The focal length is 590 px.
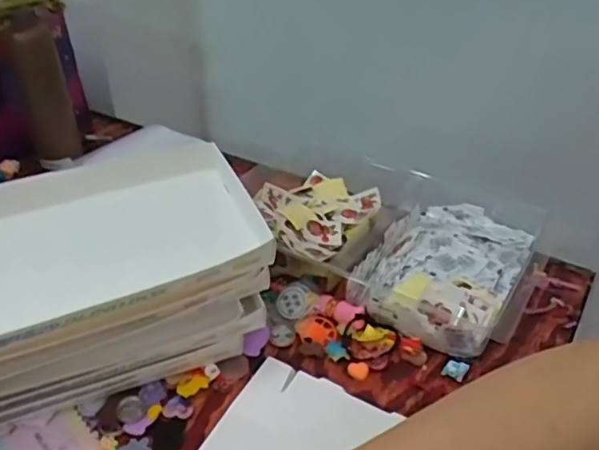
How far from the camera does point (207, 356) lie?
1.620 feet

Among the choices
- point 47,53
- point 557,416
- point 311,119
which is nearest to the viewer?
point 557,416

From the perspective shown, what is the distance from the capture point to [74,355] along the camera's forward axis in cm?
40.8

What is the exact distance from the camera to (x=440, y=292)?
1.723 ft

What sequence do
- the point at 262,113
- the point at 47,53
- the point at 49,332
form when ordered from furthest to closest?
the point at 262,113, the point at 47,53, the point at 49,332

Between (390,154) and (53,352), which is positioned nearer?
(53,352)

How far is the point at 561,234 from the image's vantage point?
1.147 m

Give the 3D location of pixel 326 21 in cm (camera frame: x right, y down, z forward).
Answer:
(4.4, -33.6, 96.8)

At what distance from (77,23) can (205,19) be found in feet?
0.995

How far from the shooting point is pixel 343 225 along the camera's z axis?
61.2 centimetres

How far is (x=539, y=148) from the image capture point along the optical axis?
922 mm

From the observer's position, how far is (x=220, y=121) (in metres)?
1.389

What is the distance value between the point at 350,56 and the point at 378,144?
20.3 cm

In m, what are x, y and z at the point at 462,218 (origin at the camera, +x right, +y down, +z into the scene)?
(0.178, -0.007, 0.646)

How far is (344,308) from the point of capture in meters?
0.542

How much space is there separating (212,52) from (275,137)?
0.766 ft

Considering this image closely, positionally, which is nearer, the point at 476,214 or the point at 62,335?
the point at 62,335

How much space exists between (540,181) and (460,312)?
1.967 feet

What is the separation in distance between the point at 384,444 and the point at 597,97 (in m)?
0.580

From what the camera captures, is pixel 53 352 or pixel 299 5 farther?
pixel 299 5

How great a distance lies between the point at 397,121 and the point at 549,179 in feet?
0.905

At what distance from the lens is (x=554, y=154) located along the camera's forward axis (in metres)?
0.926

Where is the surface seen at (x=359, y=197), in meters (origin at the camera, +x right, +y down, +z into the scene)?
(0.066, -0.030, 0.657)
